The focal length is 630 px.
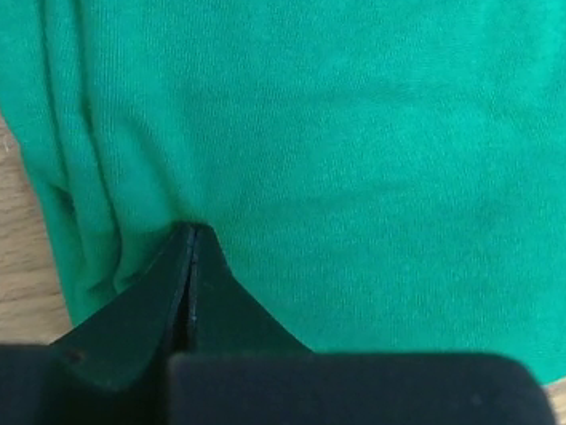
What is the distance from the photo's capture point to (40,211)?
139mm

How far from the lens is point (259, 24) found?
142mm

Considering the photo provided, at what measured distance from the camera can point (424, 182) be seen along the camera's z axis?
17.5 cm

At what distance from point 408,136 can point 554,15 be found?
0.174 ft

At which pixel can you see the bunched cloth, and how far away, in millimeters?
(376, 27), 154 millimeters

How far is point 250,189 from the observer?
6.13 inches

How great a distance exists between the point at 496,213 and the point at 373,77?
60 mm

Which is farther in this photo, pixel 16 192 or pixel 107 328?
pixel 16 192

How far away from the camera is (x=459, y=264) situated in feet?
0.619

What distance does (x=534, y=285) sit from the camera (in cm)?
20.5

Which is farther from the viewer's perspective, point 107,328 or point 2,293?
point 2,293

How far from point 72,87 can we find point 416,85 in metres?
0.087

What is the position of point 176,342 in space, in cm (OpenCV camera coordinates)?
(-1.5, 1.8, 8.6)

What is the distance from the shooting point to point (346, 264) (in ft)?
0.569

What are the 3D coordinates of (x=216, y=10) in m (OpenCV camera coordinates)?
(-0.015, -0.045, 0.137)

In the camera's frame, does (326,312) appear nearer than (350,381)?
No

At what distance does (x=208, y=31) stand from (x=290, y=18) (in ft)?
0.066

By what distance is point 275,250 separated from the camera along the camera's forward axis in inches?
6.50
